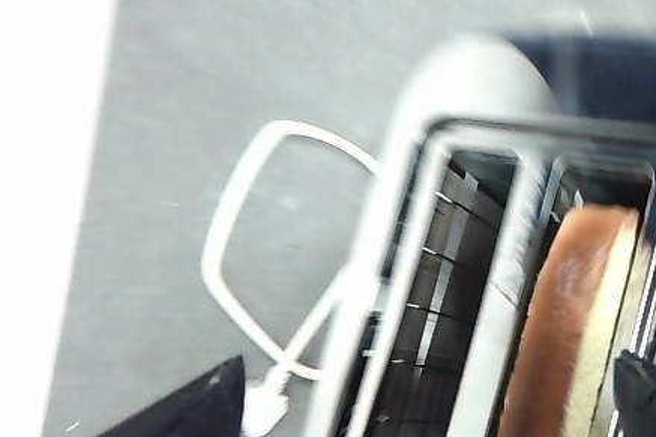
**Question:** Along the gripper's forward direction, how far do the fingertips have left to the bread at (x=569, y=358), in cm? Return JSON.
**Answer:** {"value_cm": 8.6}

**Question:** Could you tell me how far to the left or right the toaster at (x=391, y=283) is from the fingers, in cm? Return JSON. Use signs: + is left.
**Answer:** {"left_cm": 1.7}

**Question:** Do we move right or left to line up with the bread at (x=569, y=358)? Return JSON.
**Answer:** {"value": "right"}

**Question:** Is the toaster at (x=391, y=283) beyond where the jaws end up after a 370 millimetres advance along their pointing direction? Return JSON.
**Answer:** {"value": false}

